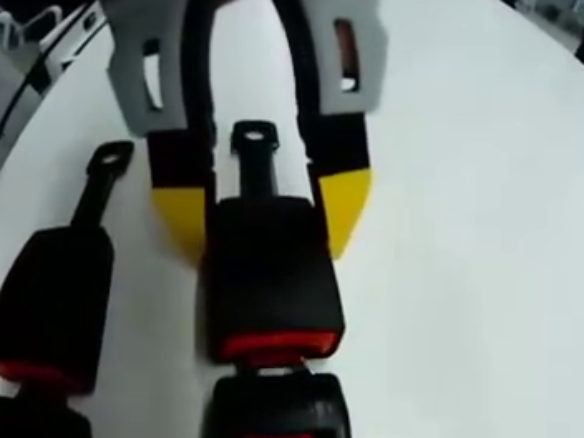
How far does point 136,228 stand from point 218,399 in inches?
4.13

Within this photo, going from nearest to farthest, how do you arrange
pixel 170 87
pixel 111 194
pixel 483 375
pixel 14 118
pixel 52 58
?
pixel 170 87
pixel 483 375
pixel 111 194
pixel 14 118
pixel 52 58

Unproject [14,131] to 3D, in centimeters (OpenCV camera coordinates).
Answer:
(-23.5, -9.3, 23.1)

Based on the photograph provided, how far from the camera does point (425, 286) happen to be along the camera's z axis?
0.172 m

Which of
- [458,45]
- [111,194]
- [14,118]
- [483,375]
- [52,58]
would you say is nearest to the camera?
[483,375]

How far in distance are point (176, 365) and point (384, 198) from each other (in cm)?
14.7

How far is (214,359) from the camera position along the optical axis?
5.28 inches

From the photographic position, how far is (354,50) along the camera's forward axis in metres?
0.112

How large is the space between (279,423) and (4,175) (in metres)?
0.253

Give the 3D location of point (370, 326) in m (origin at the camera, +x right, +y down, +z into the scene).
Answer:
(0.037, 0.049, 0.155)

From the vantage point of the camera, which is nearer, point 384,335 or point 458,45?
point 384,335

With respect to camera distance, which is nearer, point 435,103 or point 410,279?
point 410,279

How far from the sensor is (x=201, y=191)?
13.2 cm

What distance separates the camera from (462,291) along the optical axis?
174 mm

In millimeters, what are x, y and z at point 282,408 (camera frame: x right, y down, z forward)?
(-2, 63, 104)

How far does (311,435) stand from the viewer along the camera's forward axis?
0.320 feet

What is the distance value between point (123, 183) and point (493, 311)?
8.87 inches

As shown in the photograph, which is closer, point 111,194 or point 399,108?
point 111,194

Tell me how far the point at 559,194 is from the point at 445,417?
23.9 cm

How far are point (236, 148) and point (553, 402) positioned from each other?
0.778 ft

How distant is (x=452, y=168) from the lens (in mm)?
236

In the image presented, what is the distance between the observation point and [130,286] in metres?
0.154

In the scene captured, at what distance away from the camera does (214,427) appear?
0.103 m
